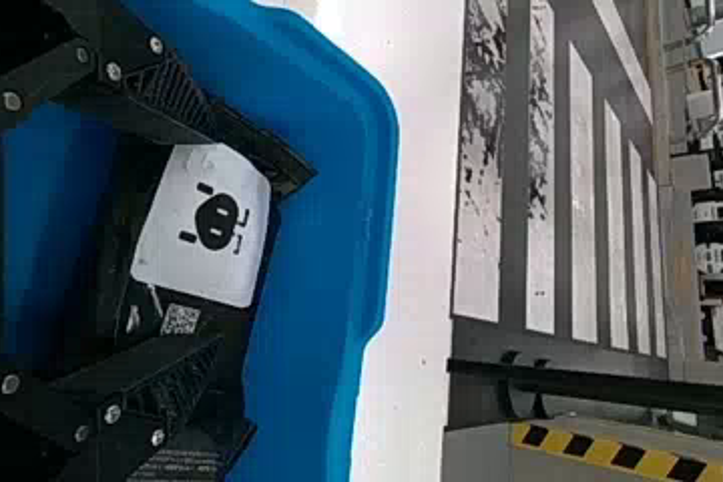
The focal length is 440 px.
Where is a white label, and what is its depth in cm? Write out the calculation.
Location: (199, 246)
Edge pixels: (189, 294), (227, 147)
Apparent size = √((227 − 189)² + (294 − 147)²) = 152 px
True size ≈ 6.6 cm
Depth = focal length × true size ÷ apparent size = 440 × 6.6 ÷ 152 = 19.1 cm
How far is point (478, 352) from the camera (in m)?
1.900
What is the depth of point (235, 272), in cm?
19.7
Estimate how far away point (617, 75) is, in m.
4.313
